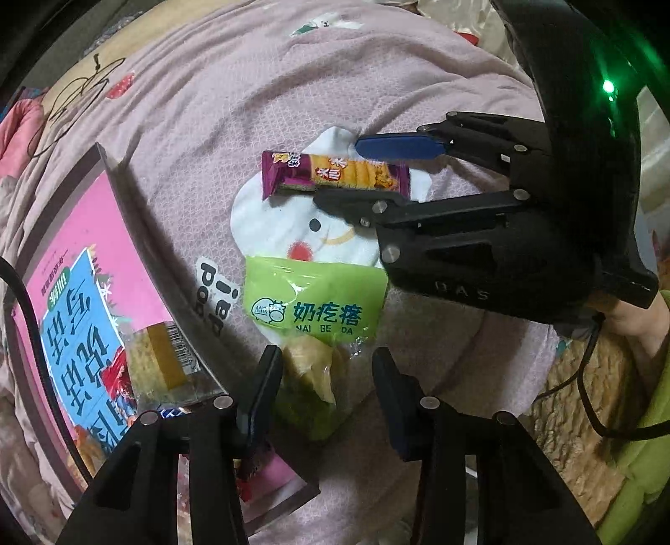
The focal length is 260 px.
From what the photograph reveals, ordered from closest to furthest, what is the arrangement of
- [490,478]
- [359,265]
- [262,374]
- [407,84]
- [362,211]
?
[490,478]
[262,374]
[362,211]
[359,265]
[407,84]

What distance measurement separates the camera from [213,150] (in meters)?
0.147

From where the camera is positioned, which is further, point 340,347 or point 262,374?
point 340,347

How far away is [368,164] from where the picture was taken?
0.132 m

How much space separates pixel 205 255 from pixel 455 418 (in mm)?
146

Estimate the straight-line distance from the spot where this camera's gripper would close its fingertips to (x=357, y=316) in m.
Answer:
0.025

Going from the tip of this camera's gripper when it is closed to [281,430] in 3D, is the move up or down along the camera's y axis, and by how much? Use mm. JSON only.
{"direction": "down", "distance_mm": 37}

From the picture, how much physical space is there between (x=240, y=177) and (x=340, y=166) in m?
0.062

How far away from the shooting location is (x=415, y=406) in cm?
7.5

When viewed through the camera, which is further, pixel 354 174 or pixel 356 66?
pixel 356 66

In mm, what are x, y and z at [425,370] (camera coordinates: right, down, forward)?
(51, 45, 127)

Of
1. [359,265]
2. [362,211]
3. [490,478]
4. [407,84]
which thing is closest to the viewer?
[490,478]

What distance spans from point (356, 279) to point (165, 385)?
0.356 feet

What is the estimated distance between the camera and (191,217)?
141 mm

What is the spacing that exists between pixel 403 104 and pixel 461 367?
191 mm

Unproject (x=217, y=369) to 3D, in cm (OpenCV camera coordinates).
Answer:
(-5.0, 3.7, 10.4)

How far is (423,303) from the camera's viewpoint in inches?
5.32

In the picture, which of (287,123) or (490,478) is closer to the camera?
(490,478)

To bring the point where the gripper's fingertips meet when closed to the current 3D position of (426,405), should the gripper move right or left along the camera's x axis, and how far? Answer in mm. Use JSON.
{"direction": "right", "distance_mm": 31}

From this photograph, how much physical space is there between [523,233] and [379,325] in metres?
0.088

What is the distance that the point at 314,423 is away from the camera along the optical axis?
0.366 feet

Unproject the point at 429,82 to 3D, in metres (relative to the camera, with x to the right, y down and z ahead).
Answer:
(0.092, -0.189, 0.170)

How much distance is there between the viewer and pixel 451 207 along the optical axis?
8.8 centimetres

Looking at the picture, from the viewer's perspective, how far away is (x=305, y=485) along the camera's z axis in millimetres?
108

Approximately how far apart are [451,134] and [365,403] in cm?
15.4

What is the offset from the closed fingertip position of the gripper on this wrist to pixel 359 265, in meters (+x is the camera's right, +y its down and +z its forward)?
(0.016, -0.046, 0.010)

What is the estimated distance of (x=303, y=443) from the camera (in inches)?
4.72
